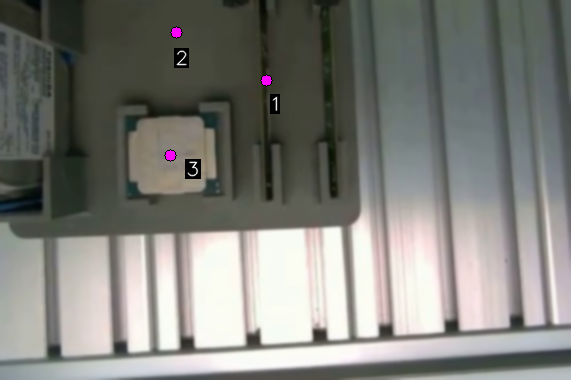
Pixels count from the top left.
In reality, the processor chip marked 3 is 5 centimetres wide.
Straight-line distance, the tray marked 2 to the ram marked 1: 6 centimetres.
